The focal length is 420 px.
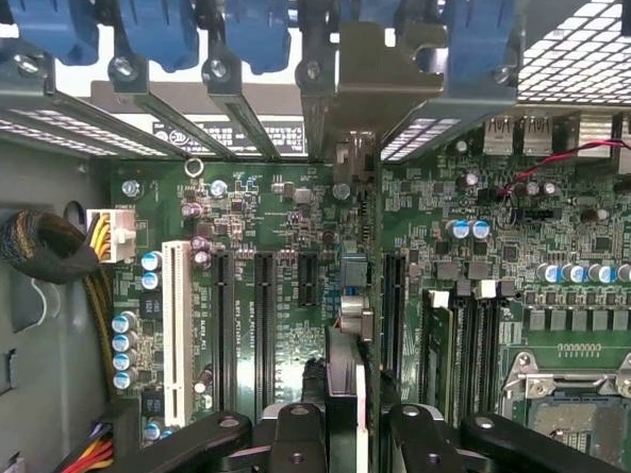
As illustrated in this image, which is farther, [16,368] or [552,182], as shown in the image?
[552,182]

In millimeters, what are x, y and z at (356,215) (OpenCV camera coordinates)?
(20, -10, 201)

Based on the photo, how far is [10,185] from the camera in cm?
14.7

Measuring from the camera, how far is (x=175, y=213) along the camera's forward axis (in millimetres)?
201

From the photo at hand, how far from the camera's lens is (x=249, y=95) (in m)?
0.098

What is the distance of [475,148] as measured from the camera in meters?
0.191

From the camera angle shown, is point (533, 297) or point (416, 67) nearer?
point (416, 67)

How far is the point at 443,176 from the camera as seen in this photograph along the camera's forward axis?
20.0 centimetres

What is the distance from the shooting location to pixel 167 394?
0.192m

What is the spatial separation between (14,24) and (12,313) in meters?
0.104

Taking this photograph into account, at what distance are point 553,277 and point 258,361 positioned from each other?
0.480 feet

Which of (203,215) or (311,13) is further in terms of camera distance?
(203,215)

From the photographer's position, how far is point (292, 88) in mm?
97

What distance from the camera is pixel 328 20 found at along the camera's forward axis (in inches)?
3.43

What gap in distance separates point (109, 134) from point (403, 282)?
0.135 meters

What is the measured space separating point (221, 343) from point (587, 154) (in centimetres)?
18.4

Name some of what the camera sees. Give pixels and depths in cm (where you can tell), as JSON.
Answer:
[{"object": "gpu", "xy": [346, 354]}, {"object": "blue latches", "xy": [155, 24], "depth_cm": 7.8}, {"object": "motherboard", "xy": [282, 231], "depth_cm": 20.2}]

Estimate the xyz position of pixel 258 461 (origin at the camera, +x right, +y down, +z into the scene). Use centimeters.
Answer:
(-1.3, 5.1, 9.4)
